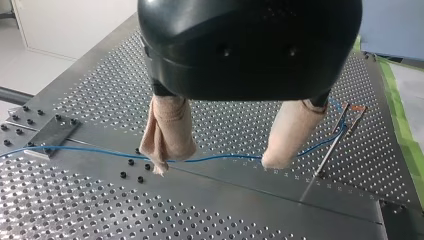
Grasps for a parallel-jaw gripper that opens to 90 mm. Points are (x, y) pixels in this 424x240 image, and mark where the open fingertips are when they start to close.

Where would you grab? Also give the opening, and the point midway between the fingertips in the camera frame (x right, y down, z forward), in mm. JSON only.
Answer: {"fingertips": [[332, 117], [362, 121]], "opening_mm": 51, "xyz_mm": [218, -16, 501]}

